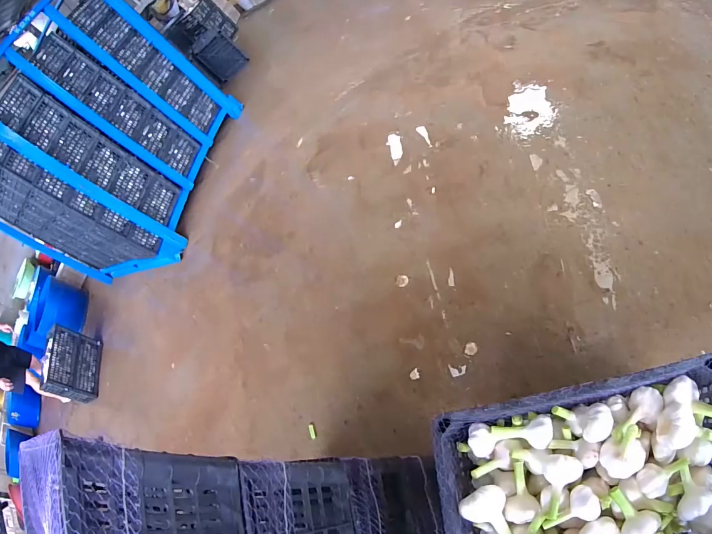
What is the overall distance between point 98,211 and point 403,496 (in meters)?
1.909

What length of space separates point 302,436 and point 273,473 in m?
0.789

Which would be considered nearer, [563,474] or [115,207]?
[563,474]

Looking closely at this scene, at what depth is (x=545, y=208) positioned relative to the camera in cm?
108.7

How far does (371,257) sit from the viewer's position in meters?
1.325

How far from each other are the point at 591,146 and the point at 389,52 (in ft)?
4.534

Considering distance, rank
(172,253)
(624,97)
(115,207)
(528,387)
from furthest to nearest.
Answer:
(172,253), (115,207), (624,97), (528,387)

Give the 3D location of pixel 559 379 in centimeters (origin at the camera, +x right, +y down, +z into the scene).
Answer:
(51.4, 28.5, 85.3)

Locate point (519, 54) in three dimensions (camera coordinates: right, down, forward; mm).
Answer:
(703, -1041, 1510)

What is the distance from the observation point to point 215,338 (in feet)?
5.276

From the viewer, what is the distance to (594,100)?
119.3 centimetres

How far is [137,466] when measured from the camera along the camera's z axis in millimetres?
291

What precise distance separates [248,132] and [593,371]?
7.532 ft

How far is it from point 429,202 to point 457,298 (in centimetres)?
37.3

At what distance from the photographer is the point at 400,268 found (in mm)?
1250

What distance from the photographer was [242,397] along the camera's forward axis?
139.4cm

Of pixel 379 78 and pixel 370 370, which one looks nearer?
pixel 370 370

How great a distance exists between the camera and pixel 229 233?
1883 millimetres

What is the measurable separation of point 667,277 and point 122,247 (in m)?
2.537

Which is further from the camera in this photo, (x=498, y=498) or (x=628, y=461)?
(x=498, y=498)

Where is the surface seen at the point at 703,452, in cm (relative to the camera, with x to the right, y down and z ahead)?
(49.1, 26.4, 33.4)

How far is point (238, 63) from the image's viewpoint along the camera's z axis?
3018 mm

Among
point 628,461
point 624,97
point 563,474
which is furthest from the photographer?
point 624,97
